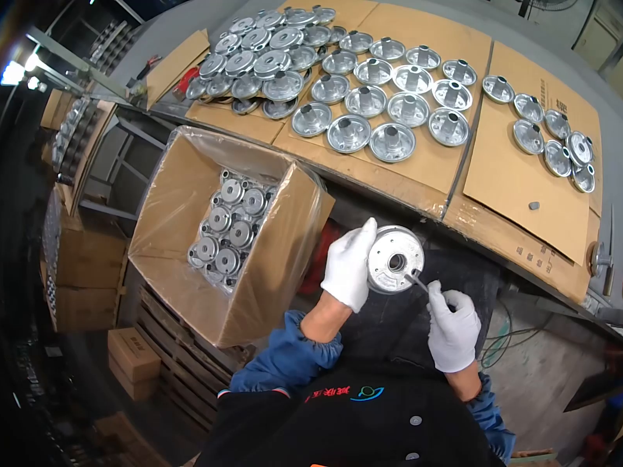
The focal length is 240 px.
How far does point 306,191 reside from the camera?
19.46 inches

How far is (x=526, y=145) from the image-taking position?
358mm

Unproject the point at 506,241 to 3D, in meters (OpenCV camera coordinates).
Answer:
(0.386, 0.018, 0.361)

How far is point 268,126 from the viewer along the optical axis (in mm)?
539

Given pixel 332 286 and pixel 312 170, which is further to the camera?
pixel 312 170

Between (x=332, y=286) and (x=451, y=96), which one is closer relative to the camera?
(x=332, y=286)

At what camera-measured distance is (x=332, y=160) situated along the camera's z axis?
48.6cm

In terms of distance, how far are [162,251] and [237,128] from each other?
46.1 cm

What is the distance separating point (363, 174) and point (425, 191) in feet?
0.428

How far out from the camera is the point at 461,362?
24.4 cm

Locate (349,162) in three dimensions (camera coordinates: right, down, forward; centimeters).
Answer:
(7.6, -14.6, 47.3)

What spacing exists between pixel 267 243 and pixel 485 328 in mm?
513

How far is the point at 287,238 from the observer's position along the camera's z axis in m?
0.504

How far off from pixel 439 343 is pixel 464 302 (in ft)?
0.213

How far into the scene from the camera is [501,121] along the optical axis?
381 mm

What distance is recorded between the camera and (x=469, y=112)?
41.6 centimetres

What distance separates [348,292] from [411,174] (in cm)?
29.4

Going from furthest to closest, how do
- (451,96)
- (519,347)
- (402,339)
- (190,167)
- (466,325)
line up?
(519,347)
(190,167)
(451,96)
(402,339)
(466,325)

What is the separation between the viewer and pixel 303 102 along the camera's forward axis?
523mm

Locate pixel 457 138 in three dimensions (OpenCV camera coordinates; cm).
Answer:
(30.6, -20.5, 41.3)

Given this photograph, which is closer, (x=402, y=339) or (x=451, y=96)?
(x=402, y=339)

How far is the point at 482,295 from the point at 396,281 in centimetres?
35.5

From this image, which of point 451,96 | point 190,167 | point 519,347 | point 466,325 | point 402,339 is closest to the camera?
point 466,325
